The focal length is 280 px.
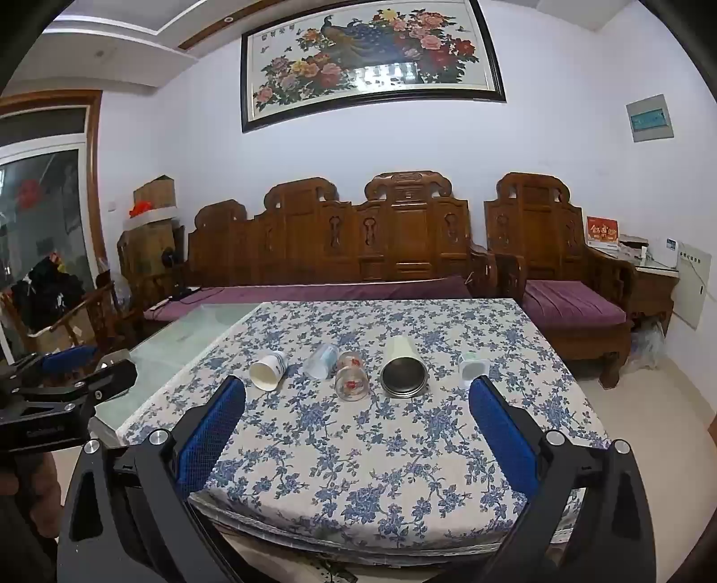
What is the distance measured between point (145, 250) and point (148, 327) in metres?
0.608

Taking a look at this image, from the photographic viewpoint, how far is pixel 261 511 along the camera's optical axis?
0.299 metres

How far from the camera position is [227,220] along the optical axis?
6.067 ft

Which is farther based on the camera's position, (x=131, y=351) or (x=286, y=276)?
(x=286, y=276)

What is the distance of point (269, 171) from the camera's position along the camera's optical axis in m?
1.700

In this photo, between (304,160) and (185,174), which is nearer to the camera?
(304,160)

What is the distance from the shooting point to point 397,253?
5.253 ft

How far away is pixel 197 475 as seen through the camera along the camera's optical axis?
0.066 meters

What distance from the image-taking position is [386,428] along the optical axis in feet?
1.441

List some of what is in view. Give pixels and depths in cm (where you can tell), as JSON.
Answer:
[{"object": "small pale green cup", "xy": [473, 366], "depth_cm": 49.7}, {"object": "clear plastic cup", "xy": [321, 361]}, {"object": "cream steel-lined tumbler", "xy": [402, 368], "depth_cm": 51.6}, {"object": "white paper cup", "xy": [268, 369], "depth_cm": 54.8}]

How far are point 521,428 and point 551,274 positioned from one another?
1726 millimetres

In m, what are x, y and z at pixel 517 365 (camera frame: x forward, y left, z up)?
(0.545, -0.368, -0.145)

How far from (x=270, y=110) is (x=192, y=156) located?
2.684ft

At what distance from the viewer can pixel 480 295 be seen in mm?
1116

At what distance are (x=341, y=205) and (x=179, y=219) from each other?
153.0cm

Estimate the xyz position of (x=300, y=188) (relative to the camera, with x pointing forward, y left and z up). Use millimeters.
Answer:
(1672, 371, 745)

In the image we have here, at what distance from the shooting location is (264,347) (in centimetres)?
75.0

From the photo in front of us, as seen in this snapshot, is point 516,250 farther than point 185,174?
No
